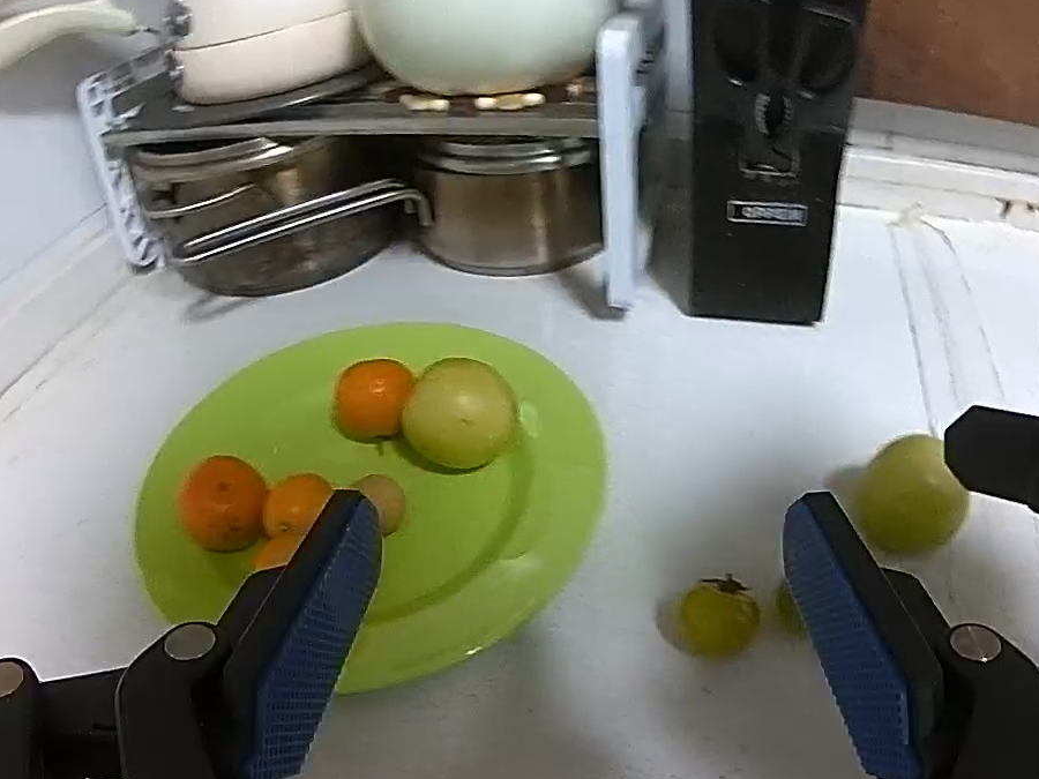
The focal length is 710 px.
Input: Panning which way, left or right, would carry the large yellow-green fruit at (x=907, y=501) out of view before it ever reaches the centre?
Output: Left.
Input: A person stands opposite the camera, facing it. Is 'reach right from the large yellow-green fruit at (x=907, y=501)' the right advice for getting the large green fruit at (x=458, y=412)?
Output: Yes.
